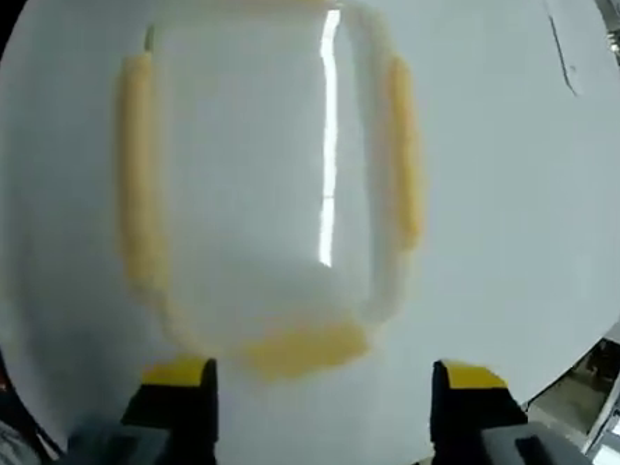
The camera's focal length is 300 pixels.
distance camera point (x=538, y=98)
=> Maybe 217 mm.
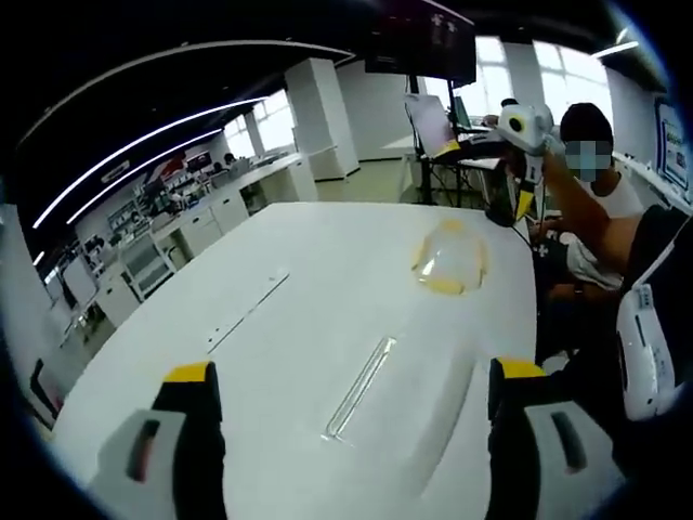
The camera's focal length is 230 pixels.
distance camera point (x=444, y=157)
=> Maybe 320 mm.
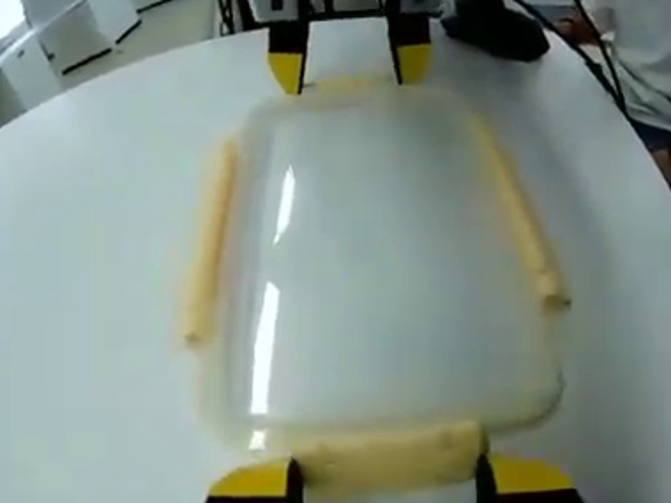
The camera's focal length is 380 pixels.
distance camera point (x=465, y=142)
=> Maybe 201 mm.
